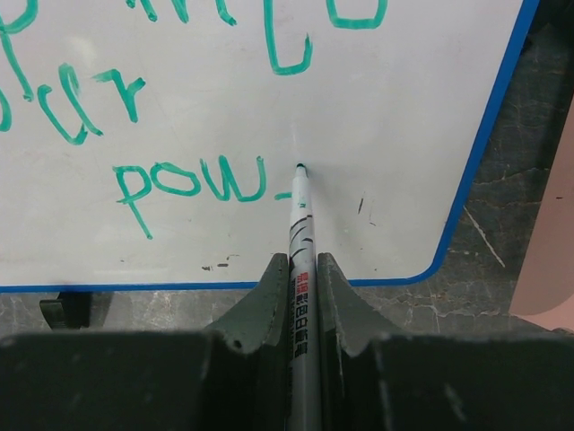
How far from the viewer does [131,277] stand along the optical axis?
239mm

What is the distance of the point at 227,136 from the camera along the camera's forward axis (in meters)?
0.173

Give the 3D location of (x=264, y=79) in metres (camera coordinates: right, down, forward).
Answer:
(-0.009, -0.054, 0.156)

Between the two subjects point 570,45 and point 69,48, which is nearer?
point 69,48

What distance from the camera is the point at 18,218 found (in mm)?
206

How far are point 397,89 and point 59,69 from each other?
0.133 meters

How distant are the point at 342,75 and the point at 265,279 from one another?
0.298 ft

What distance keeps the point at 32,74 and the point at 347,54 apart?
12.3 cm

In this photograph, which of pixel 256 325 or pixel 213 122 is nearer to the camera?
pixel 256 325

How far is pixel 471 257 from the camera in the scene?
260 millimetres

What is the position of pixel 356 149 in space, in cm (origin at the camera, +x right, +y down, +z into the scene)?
(3.2, -3.0, 17.6)

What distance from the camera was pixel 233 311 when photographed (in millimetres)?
89

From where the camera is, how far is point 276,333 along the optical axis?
74mm

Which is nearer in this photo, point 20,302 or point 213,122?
point 213,122

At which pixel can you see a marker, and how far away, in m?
[300, 224], 0.154 m

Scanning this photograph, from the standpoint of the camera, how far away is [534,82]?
0.893ft

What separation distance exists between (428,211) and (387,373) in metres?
0.182

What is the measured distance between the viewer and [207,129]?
0.561ft
